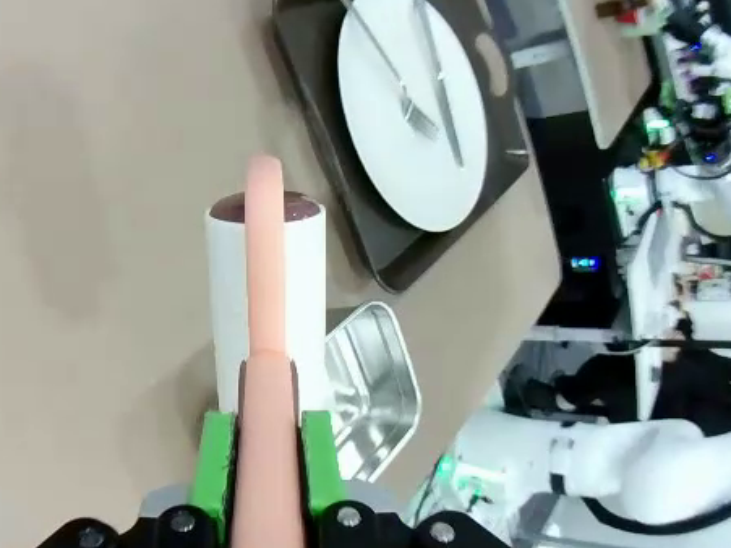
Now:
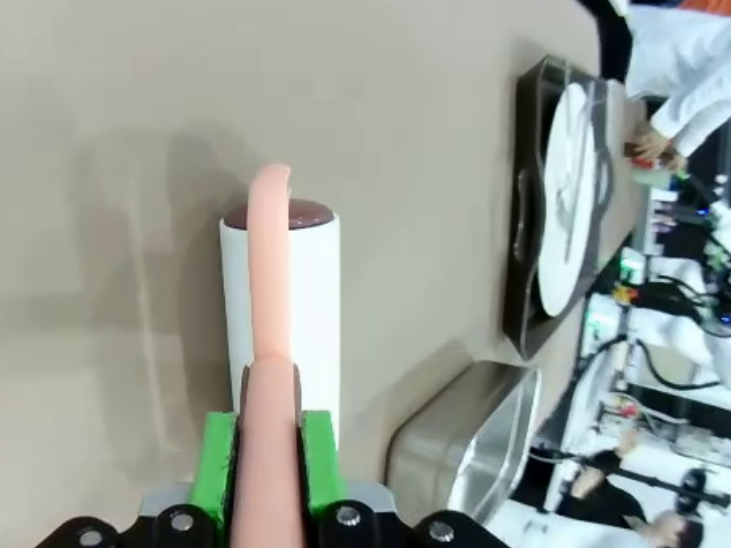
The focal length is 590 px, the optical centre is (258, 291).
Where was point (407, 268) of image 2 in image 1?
[136, 268]
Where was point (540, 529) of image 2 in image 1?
[566, 445]
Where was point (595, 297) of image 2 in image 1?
[617, 172]
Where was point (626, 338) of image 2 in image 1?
[661, 204]
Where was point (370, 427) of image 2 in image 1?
[156, 421]
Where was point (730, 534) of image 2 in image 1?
out of view
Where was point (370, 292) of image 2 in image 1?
[84, 308]
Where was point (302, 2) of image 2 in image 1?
out of view
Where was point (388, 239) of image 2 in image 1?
[88, 254]
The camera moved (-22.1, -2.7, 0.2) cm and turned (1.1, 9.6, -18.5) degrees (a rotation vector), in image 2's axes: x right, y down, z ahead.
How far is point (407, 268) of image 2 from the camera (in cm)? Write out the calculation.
Same point in image 1: (136, 268)
Lens distortion: small
Without the rotation = (136, 268) rotated by (-1.1, -9.6, 18.5) degrees = (43, 223)
Parallax in x = 43 − 407 = -364 px
Pixels from centre = 43 − 258 = -215 px
Depth = (focal length × move right − pixels from centre × move ahead) / parallax = (590 × (-22.1) − (-215) × 0.2) / (-364) = (-13039 − (-43)) / (-364) = -12996 / (-364) = 35.7 cm
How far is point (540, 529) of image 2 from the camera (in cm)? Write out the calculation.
Same point in image 1: (566, 445)
Lens distortion: too large to triangulate
Depth ≈ 80.2 cm
